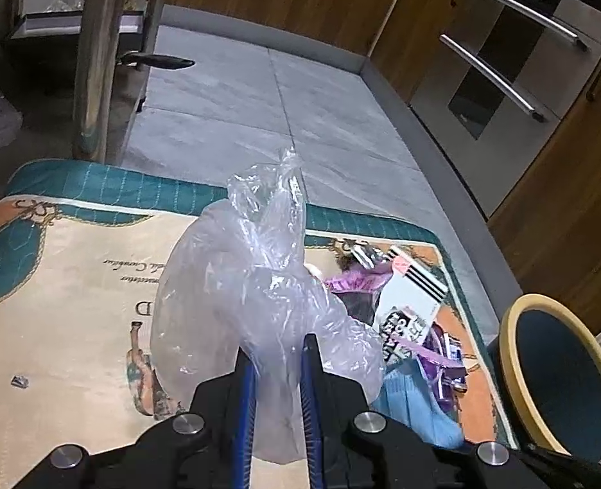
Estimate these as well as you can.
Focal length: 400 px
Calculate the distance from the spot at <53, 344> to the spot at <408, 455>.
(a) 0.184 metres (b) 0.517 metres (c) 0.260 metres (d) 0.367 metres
(c)

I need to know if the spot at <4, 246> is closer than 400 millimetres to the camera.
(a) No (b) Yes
(b)

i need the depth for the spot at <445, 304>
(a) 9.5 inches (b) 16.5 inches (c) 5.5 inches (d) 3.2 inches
(b)

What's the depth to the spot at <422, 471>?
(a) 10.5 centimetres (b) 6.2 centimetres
(b)

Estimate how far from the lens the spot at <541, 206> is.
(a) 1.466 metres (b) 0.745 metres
(b)

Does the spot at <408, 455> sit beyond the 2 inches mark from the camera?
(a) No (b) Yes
(b)

